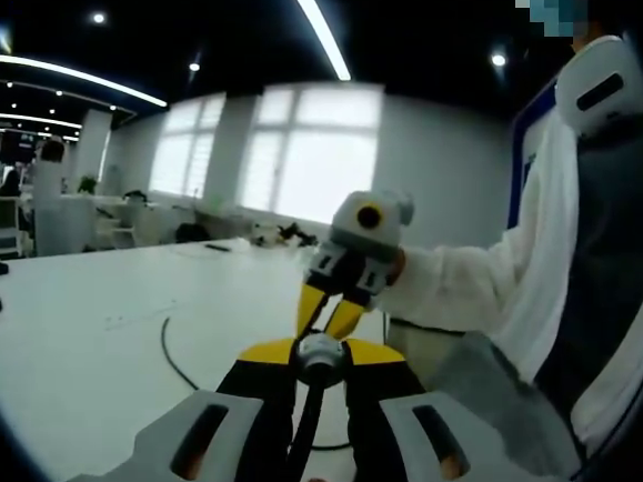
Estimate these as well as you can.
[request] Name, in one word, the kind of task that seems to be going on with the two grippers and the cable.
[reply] Assembly
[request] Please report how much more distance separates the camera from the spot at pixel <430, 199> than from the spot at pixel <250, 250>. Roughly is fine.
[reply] ~83 cm.
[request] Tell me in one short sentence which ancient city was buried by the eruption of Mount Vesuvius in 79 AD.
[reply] The Roman city of Pompeii was buried by that eruption.
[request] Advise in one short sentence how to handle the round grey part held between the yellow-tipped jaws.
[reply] Grip it firmly by its sides and keep it steady, without yanking on the cable.
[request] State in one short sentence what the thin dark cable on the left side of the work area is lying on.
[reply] The thin dark cable is lying on the white table.
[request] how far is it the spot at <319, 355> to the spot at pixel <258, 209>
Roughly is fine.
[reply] ~289 cm.
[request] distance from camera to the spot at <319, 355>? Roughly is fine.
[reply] ~9 cm.
